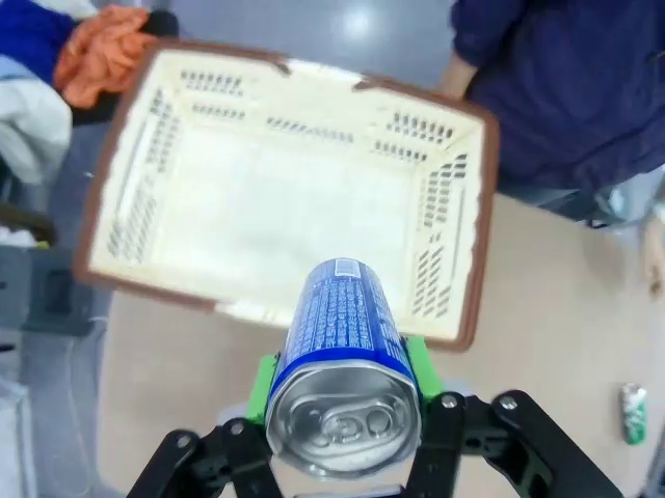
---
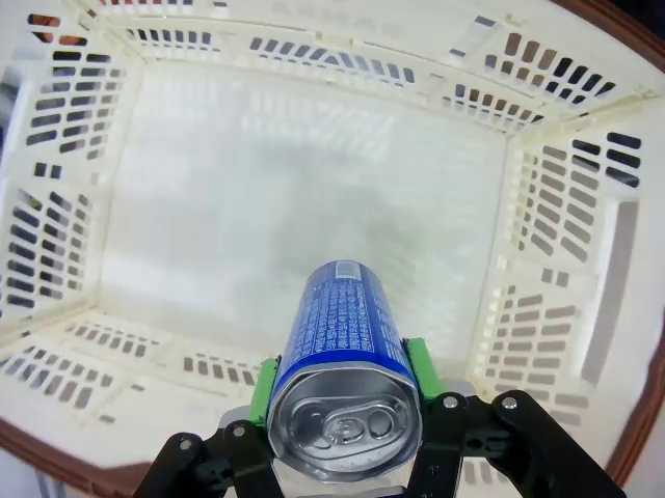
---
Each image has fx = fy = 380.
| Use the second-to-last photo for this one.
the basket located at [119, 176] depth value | 0.317 metres |
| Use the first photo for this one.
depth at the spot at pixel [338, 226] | 0.543 metres |
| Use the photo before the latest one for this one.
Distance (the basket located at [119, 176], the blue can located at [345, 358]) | 0.311 metres |
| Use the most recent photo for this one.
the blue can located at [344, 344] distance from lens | 0.116 metres |
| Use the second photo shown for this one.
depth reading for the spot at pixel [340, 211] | 0.304 metres |
